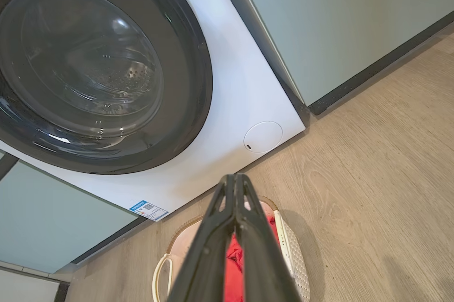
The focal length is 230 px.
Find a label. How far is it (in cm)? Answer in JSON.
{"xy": [143, 208], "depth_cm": 75.1}
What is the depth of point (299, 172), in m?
0.62
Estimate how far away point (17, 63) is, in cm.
41.7
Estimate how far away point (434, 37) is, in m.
0.61
